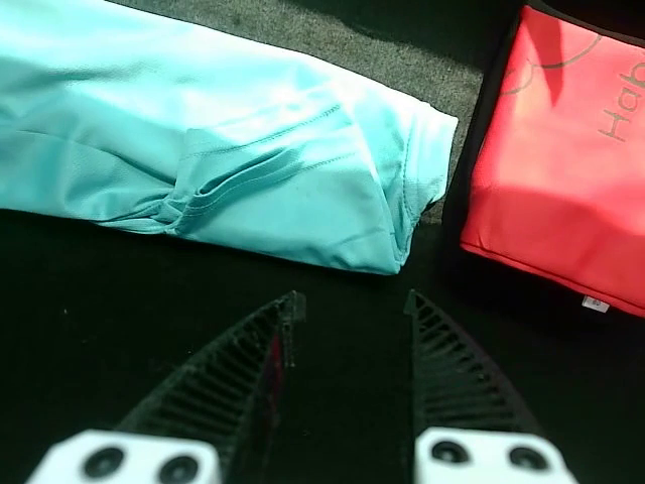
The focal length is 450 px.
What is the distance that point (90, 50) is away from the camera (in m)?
0.271

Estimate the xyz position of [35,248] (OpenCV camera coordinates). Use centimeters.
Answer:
(-18.1, 0.4, 27.6)

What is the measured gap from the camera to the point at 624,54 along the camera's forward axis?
0.848 feet

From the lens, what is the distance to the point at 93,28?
27.4cm

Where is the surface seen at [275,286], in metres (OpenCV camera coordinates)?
(-0.038, 0.028, 0.291)

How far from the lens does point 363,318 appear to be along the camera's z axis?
0.975 feet

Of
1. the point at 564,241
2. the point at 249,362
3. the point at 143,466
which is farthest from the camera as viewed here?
the point at 564,241

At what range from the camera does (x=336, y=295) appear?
0.295m

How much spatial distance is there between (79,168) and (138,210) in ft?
0.138

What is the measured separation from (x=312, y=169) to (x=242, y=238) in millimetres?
62

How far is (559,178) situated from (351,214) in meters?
0.117

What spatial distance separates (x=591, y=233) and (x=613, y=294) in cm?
3.6

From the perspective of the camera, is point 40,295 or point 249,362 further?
point 40,295

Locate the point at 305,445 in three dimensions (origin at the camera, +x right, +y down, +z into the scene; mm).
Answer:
(-18, 130, 293)

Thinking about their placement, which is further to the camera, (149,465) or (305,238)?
(305,238)

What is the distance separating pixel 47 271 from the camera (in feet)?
0.908

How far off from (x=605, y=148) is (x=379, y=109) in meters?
0.128

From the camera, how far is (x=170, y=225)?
0.918 ft

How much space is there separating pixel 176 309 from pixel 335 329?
0.101 meters

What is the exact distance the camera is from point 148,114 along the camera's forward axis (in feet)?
0.907

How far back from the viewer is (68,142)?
272 millimetres

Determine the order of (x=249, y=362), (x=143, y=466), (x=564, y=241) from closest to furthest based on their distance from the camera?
(x=143, y=466) → (x=249, y=362) → (x=564, y=241)

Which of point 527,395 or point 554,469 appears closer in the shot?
point 554,469
